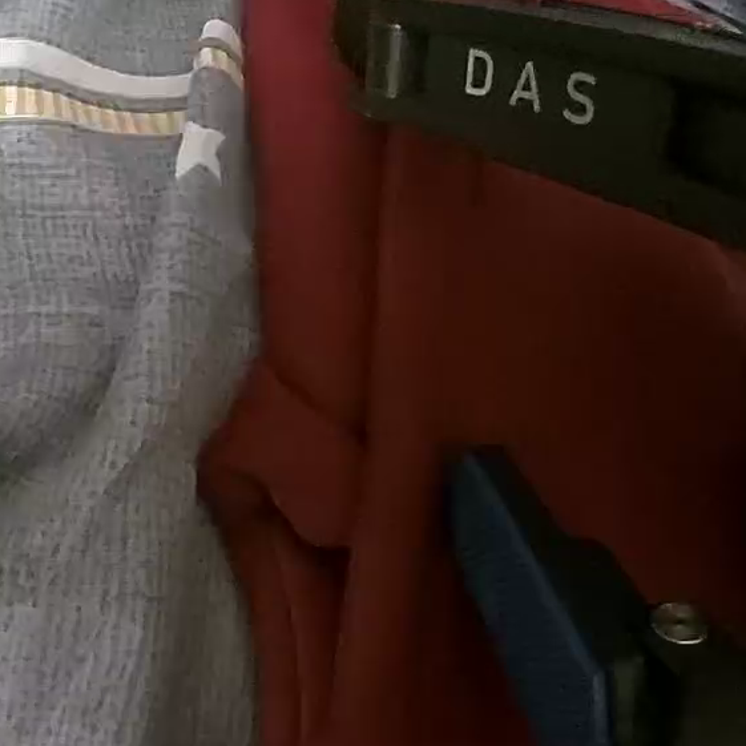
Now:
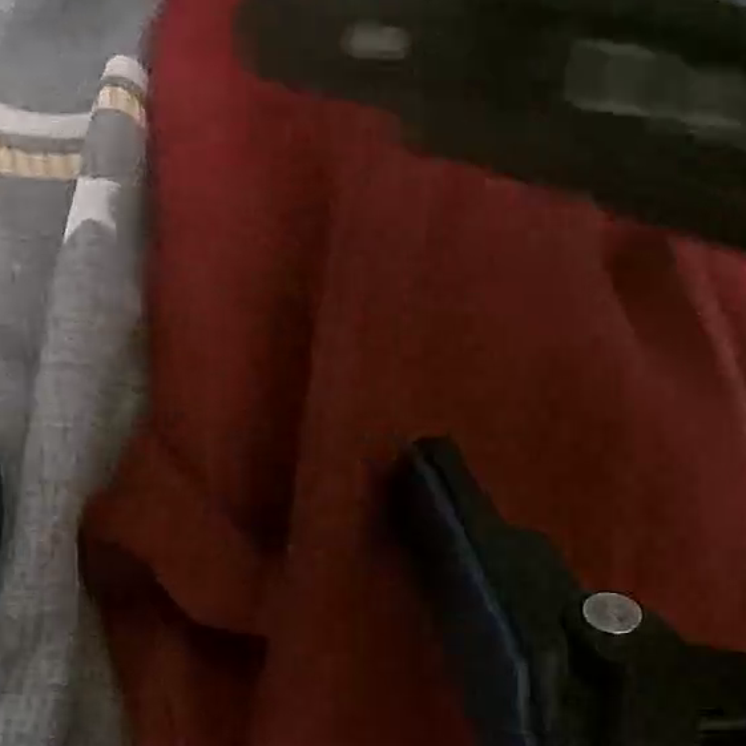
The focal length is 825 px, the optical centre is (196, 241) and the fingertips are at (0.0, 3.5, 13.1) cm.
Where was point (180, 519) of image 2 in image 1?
[293, 442]
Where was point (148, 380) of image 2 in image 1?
[259, 319]
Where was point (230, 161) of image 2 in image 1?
[324, 113]
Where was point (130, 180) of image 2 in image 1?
[233, 133]
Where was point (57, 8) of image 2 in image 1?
out of view
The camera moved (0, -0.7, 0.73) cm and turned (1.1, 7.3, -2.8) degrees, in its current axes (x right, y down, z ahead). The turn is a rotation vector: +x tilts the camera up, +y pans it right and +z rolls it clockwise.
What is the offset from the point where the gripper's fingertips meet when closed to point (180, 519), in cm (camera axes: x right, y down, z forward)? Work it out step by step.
In image 1: (293, 442)
Lens distortion: too large to triangulate
Depth by eye ≈ 11.3 cm
Right of the camera ≈ -0.2 cm
Down from the camera ≈ 4.0 cm
From the fingertips = (right, down, depth) - fingertips = (-0.2, 4.0, 11.3) - (0.0, 3.5, 13.1) = (-0.2, 0.5, -1.8) cm
Between the fingers? yes
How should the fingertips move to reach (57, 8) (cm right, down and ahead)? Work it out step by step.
In image 1: out of view, so can't triangulate
Depth by eye ≈ 17.0 cm
Right of the camera ≈ -3.0 cm
Down from the camera ≈ -5.0 cm
From the fingertips = (right, down, depth) - fingertips = (-3.0, -5.0, 17.0) - (0.0, 3.5, 13.1) = (-3.0, -8.5, 3.9) cm
Between the fingers? no
